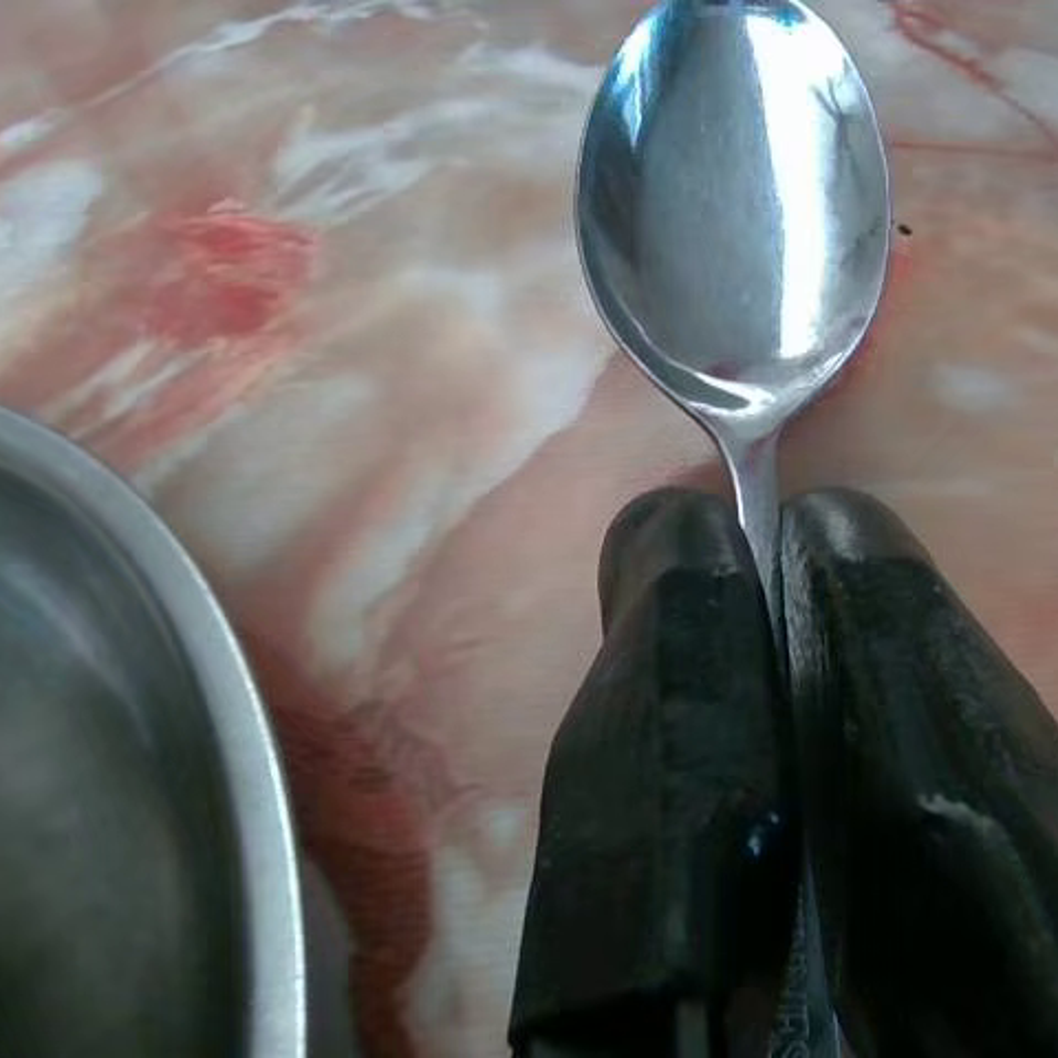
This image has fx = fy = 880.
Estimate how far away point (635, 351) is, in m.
0.13
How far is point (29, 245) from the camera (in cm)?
18.7
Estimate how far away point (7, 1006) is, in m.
0.10
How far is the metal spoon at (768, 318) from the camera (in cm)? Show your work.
Actual size ≈ 3.8 cm
Opposite edges: (605, 318), (869, 318)
Size in the image = 869 - 605 = 264 px
Distance = focal length · actual size / size in the image = 880 · 3.8 / 264 = 12.7 cm
